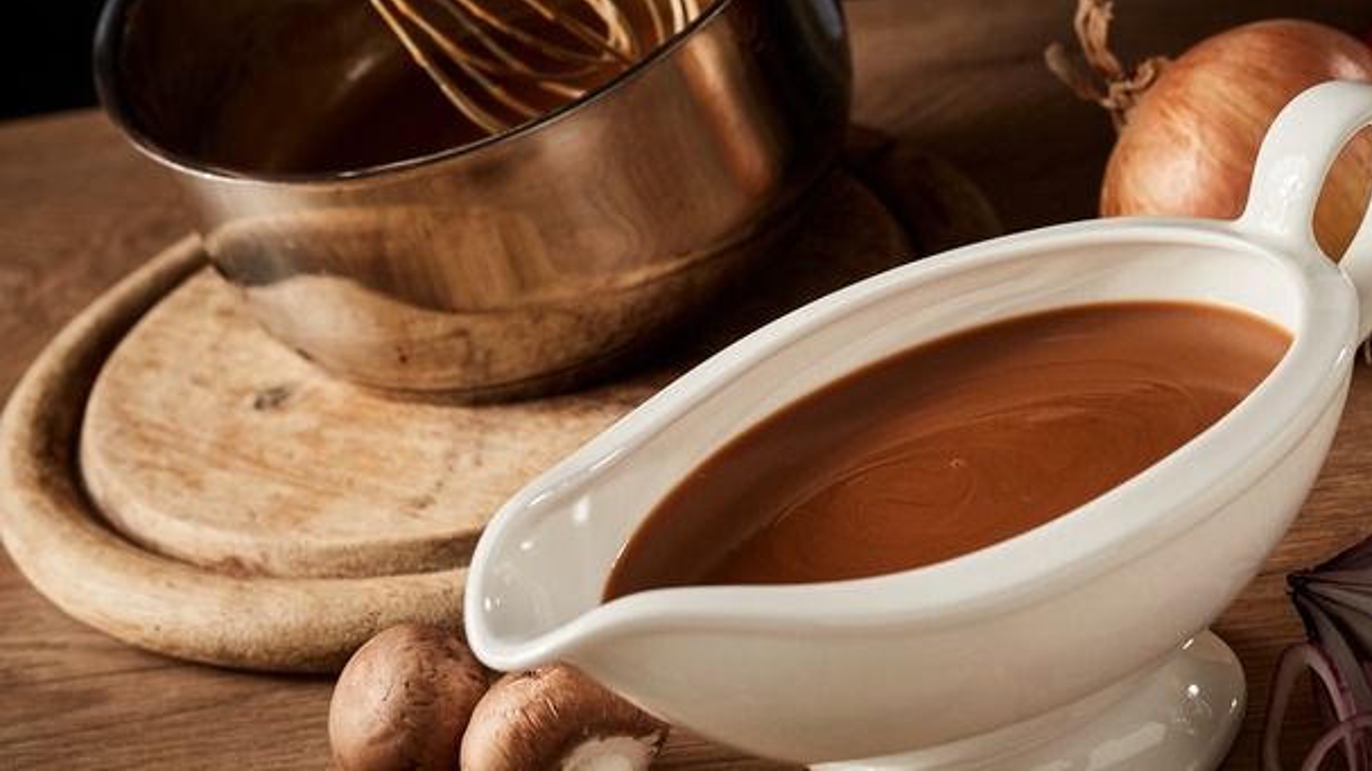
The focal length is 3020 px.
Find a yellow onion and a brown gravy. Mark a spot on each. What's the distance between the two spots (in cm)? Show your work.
Yellow onion: pixel (1214, 109), depth ≈ 81.5 cm
Brown gravy: pixel (952, 444), depth ≈ 68.2 cm
Difference across the image ≈ 11.1 cm
Depth difference = 81.5 - 68.2 = 13.3 cm
Total distance = √(difference across the image² + depth difference²) = √(11.1² + 13.3²) = 17.3 cm
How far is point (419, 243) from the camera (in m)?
0.811
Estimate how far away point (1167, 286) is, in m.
0.705
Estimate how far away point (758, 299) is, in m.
0.907
